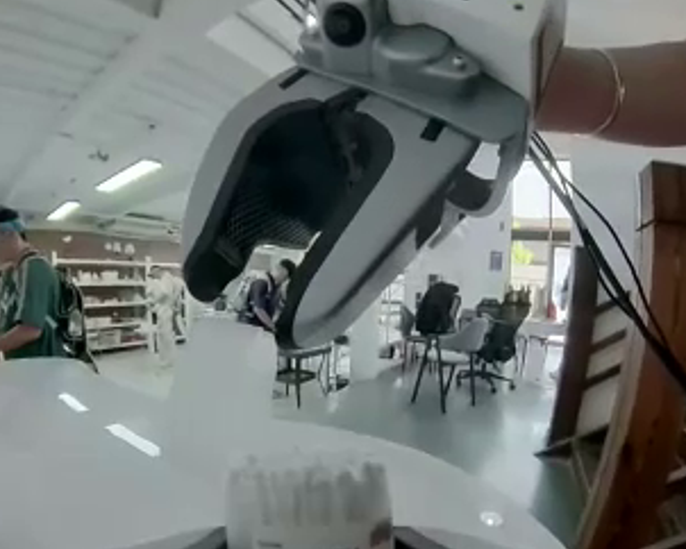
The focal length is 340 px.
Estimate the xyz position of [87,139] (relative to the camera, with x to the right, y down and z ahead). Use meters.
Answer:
(-2.529, -1.525, 3.009)

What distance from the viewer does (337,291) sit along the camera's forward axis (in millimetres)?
107

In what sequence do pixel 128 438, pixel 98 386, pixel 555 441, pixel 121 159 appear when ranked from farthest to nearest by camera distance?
pixel 121 159
pixel 555 441
pixel 98 386
pixel 128 438

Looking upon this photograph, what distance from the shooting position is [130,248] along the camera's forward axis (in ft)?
15.248

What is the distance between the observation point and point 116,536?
0.512 ft

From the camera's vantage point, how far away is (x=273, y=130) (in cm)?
14.6

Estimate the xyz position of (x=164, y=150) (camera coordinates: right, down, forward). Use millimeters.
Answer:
(-1900, -1437, 3529)

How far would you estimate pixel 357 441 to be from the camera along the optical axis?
0.364 meters

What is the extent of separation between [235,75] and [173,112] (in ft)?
3.360

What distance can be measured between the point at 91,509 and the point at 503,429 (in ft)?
9.405

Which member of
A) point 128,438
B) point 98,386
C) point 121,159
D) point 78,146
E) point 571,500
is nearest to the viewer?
point 128,438

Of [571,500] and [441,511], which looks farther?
[571,500]

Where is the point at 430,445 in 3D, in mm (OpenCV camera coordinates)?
(636, 1168, 2153)

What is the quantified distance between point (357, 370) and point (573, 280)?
233.8 cm

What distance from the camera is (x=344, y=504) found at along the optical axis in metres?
0.062

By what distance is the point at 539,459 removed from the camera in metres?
1.907

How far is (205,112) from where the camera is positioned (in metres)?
2.997

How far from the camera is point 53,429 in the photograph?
30.7cm

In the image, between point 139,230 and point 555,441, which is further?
point 139,230

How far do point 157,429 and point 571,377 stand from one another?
2459 millimetres

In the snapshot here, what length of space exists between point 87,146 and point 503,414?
4.916 metres

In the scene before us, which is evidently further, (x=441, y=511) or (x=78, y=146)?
(x=78, y=146)

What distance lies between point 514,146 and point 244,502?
14.6 centimetres
